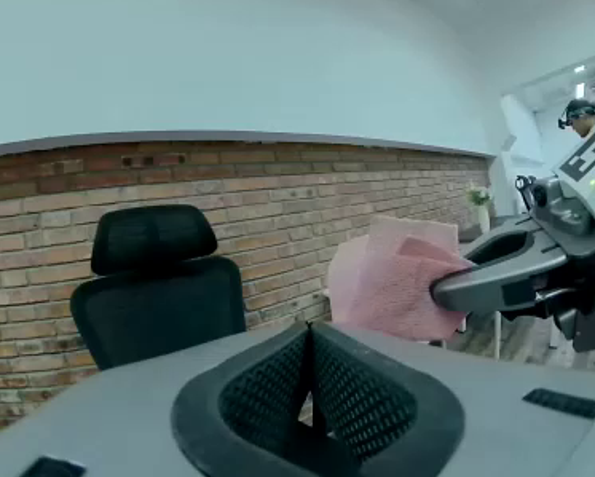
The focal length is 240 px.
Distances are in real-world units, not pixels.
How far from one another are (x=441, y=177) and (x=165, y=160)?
2.28m

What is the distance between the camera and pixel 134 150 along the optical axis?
33.62 inches

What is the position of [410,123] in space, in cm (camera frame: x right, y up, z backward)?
(87.0, 87.0, -159.6)

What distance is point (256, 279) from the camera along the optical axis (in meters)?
1.06

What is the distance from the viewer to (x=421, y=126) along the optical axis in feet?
5.49

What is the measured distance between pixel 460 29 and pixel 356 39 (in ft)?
9.43

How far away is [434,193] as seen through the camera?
6.357 feet

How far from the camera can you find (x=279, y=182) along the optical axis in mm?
1183

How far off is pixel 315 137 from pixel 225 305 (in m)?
0.91

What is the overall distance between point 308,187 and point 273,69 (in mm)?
659

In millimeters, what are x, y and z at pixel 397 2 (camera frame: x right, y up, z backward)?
(1127, 2651, -1824)

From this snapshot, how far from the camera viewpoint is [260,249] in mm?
1087

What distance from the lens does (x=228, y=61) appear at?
3.111ft

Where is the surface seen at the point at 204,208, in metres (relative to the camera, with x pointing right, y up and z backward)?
(-0.396, 0.124, -0.987)

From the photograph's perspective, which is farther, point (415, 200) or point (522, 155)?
point (522, 155)

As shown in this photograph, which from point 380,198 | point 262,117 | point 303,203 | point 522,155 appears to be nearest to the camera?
point 262,117

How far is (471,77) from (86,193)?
14.327ft

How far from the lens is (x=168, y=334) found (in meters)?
0.76

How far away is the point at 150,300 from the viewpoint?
746 millimetres

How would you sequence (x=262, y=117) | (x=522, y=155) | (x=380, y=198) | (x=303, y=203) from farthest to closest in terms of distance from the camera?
(x=522, y=155), (x=380, y=198), (x=303, y=203), (x=262, y=117)

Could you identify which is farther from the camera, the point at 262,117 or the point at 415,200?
the point at 415,200

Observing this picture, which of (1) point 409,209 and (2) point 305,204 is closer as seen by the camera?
(2) point 305,204

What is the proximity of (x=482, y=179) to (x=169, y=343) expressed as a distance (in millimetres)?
3807
